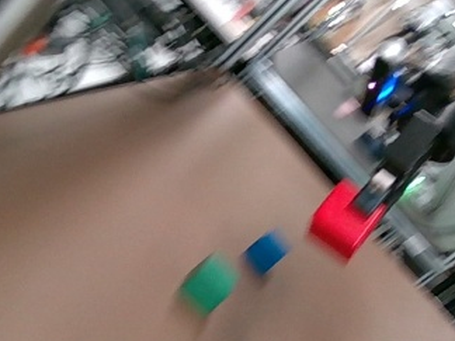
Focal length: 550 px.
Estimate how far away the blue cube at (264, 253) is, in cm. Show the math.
Physical size: about 6.9 cm
Opposite edges: (252, 266), (280, 237)
Size in the image = sqrt((280 - 252)^2 + (266 - 237)^2) = 40 px
Distance = focal length * physical size / size in the image = 550 * 6.9 / 40 = 94.9 cm
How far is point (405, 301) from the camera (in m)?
1.45
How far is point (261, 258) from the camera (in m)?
0.92
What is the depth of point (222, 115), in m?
1.36
